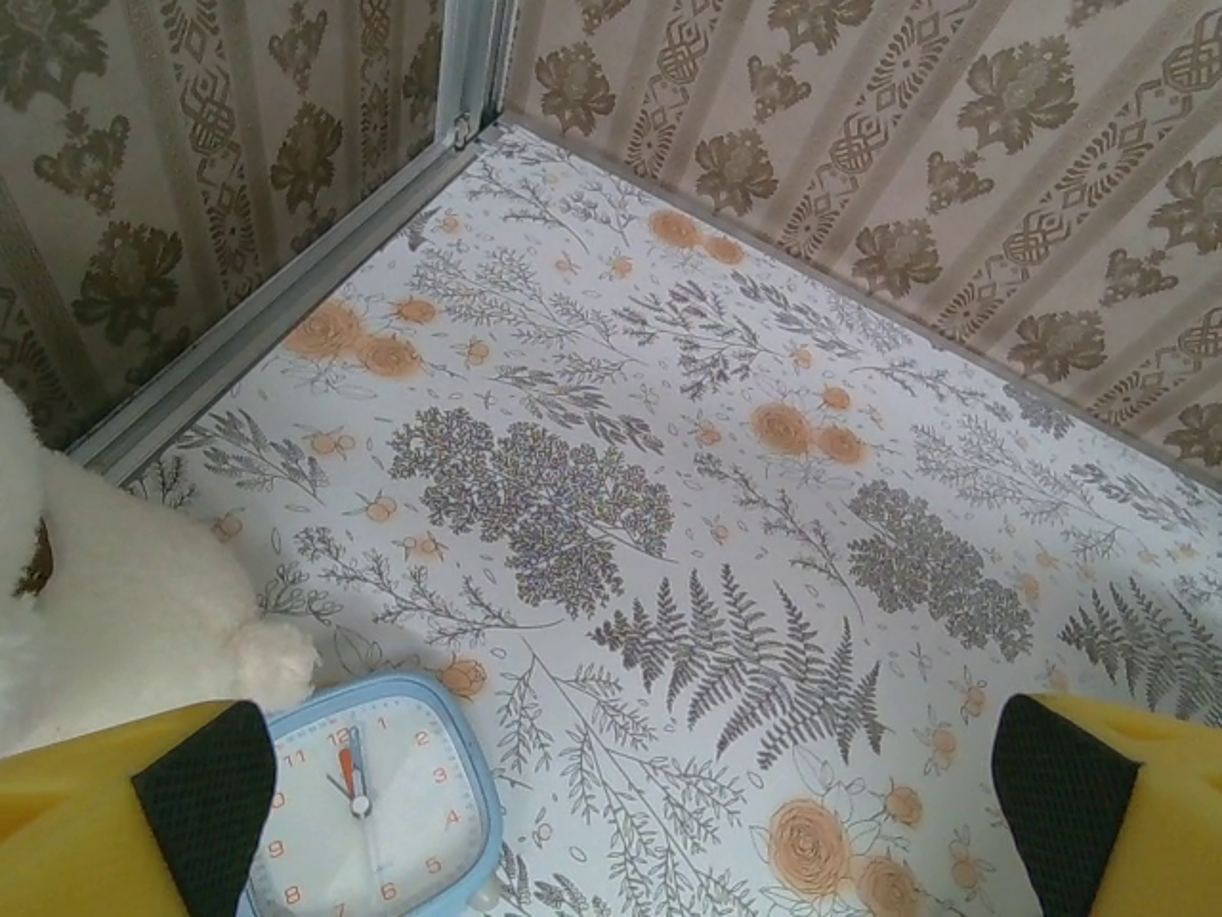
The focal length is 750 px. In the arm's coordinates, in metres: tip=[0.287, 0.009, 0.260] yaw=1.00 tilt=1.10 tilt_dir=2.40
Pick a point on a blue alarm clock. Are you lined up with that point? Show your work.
Blue alarm clock: pixel (363, 812)
Going straight down, the gripper lands at: (456, 891)
Offset right in the picture ≈ -0.034 m
Offset up in the picture ≈ 0.026 m
Picture right, in the arm's axes = (cos(yaw), sin(yaw)) = (cos(1.00), sin(1.00)) = (0.540, 0.841)
Picture up, in the arm's axes = (-sin(yaw), cos(yaw)) = (-0.841, 0.540)
Move = offset right × picture right + offset up × picture up = -0.034 × (0.540, 0.841) + 0.026 × (-0.841, 0.540) = (-0.040, -0.015) m
Goal = tip + move = (0.287, 0.009) + (-0.040, -0.015) = (0.247, -0.006) m
Distance to move = √((-0.040)² + (-0.015)²) = 0.043 m
Lined up (within 0.02 m)? 0.043 ≥ 0.02, so no
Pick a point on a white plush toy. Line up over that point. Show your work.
White plush toy: pixel (96, 612)
Going straight down, the gripper lands at: (456, 891)
Offset right in the picture ≈ -0.117 m
Offset up in the picture ≈ 0.064 m
Picture right, in the arm's axes = (cos(yaw), sin(yaw)) = (cos(1.00), sin(1.00)) = (0.540, 0.841)
Picture up, in the arm's axes = (-sin(yaw), cos(yaw)) = (-0.841, 0.540)
Move = offset right × picture right + offset up × picture up = -0.117 × (0.540, 0.841) + 0.064 × (-0.841, 0.540) = (-0.117, -0.064) m
Goal = tip + move = (0.287, 0.009) + (-0.117, -0.064) = (0.170, -0.055) m
Distance to move = √((-0.117)² + (-0.064)²) = 0.133 m
Lined up before moving (within 0.02 m)? 0.133 ≥ 0.02, so no
